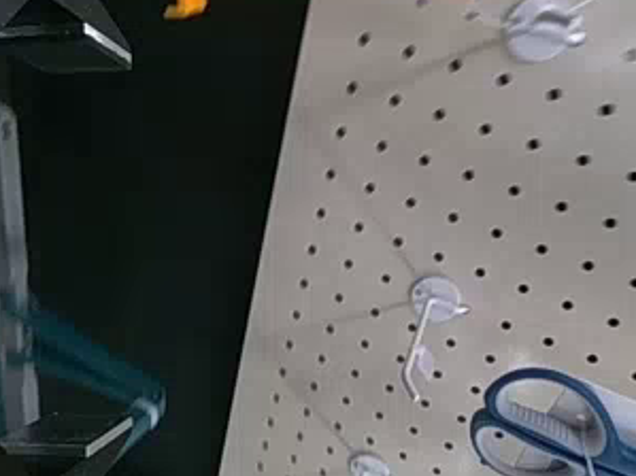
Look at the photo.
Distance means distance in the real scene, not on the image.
The segment joining point (x=1, y=287) and point (x=411, y=69) has a length of 28.3cm.
Point (x=332, y=162) lies at a distance from point (x=107, y=343) of about 32.3cm.
The camera is separated from point (x=328, y=124) by 30.3cm.
The distance from the camera to point (x=107, y=343) exceeds that to point (x=411, y=69) by 21.1cm.
